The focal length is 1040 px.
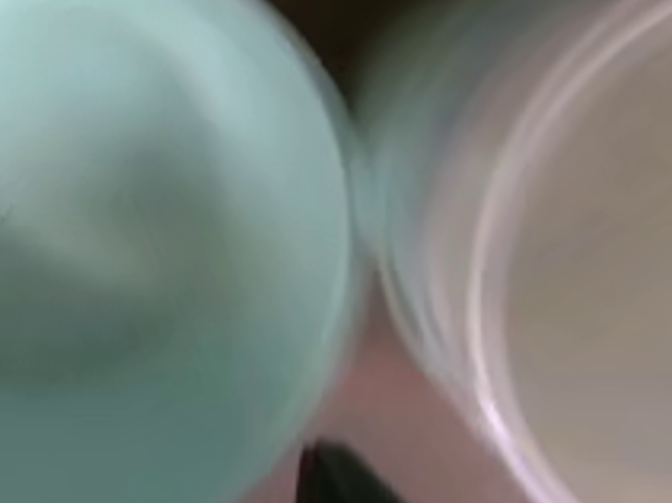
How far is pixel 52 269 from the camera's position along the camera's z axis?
228 mm

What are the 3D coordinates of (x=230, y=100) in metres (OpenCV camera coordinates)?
(-0.023, -0.033, 0.227)

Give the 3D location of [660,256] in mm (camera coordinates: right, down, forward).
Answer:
(71, 0, 253)

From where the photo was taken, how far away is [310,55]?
0.745ft

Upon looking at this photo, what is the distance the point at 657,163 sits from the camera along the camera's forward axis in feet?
0.821

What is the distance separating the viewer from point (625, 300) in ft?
0.833

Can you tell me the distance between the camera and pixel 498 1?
0.764 ft

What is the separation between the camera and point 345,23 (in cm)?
22.9

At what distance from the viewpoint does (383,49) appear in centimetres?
23.3

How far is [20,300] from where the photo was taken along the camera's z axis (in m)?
0.226

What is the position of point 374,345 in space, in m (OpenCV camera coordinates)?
(0.008, 0.022, 0.255)

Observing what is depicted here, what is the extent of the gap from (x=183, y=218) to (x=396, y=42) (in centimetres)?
6.1

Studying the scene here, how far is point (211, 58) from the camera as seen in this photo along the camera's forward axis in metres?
0.224

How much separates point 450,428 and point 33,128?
0.406 feet

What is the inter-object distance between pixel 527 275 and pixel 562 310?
1.2 centimetres
